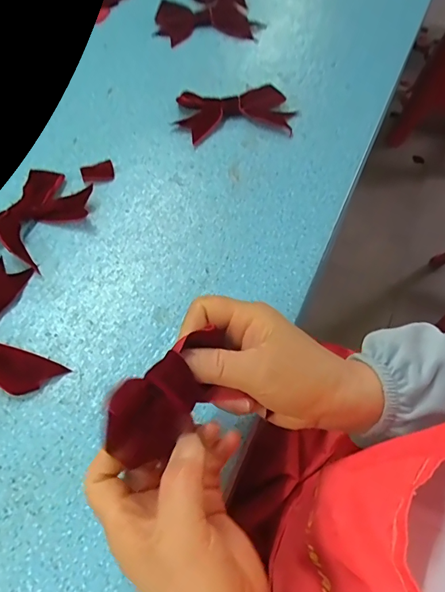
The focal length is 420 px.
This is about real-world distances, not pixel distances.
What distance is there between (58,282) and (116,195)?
111 millimetres

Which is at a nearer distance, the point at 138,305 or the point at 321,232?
the point at 138,305

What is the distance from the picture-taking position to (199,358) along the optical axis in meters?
0.25

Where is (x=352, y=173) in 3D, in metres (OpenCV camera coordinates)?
(0.143, -0.136, 0.465)

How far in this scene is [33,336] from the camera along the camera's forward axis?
356mm

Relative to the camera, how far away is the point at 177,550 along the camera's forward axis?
0.652ft

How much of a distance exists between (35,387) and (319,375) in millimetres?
223

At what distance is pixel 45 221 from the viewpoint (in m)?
0.41

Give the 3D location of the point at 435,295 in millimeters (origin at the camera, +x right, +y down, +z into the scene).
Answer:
(598, -2, 1188)

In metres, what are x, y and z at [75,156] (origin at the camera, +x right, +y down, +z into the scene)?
(-0.160, -0.151, 0.454)

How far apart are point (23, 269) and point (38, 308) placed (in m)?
0.04

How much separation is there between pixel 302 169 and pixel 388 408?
0.29 meters

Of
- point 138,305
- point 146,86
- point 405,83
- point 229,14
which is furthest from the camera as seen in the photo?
point 405,83

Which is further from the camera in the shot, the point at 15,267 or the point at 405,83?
the point at 405,83

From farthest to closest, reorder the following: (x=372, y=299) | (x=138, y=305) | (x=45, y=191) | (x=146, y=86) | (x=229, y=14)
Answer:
(x=372, y=299) > (x=229, y=14) > (x=146, y=86) > (x=45, y=191) > (x=138, y=305)

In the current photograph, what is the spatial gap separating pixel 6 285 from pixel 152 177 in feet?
0.60

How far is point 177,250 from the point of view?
40.7 centimetres

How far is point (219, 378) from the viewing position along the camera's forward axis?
9.88 inches

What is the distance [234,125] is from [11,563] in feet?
1.51

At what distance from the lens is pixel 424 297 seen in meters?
1.20

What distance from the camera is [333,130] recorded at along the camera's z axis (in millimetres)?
494

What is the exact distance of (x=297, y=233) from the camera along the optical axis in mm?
421
